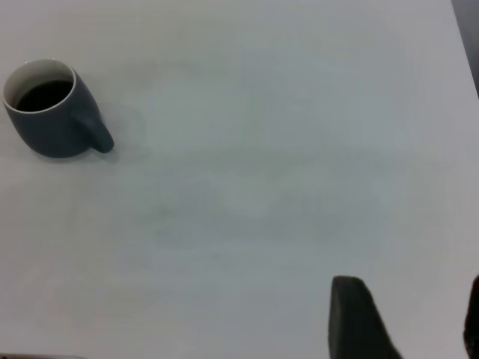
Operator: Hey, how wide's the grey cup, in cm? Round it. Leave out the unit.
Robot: 9
